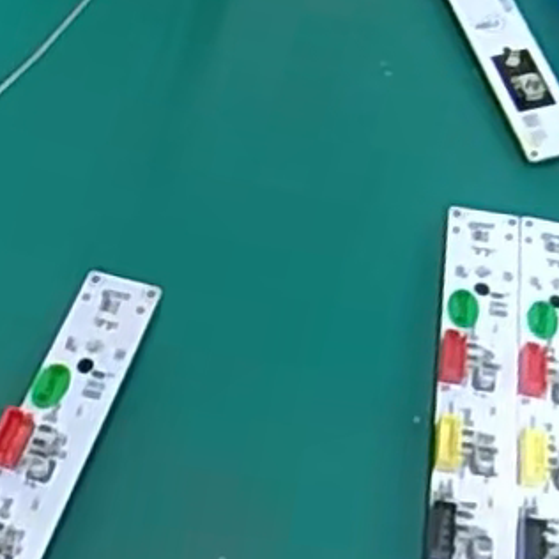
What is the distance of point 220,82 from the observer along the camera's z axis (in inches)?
14.90

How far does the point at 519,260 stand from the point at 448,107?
0.071 metres

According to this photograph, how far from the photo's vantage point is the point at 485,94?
14.36 inches

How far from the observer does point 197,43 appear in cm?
38.5

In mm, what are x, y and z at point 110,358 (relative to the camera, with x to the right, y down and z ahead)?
(-44, 20, 281)

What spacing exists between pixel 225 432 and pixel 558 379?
9.0cm

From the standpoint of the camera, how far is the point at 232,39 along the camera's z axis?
38.6 centimetres

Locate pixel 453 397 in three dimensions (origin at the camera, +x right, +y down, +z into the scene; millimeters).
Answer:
(46, 30, 291)

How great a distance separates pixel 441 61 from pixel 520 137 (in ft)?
0.148

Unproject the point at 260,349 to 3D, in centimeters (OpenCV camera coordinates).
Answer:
(-0.5, 1.9, 30.4)

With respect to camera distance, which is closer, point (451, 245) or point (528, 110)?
point (451, 245)

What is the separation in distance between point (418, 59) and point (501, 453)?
6.04 inches

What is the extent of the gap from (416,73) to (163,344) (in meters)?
0.140

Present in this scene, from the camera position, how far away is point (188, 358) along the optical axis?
299 millimetres

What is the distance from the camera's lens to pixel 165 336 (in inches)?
11.84

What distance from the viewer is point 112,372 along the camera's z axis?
0.280m

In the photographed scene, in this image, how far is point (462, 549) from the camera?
268 millimetres

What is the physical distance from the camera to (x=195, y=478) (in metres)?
0.280

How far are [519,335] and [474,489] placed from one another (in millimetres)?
48
